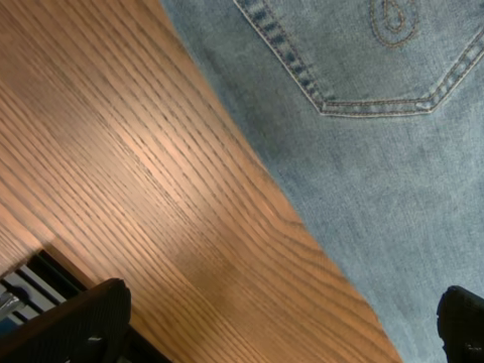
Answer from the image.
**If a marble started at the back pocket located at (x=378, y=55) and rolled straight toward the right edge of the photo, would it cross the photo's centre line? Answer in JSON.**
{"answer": "no"}

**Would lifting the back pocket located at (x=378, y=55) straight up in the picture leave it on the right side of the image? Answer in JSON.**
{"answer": "yes"}

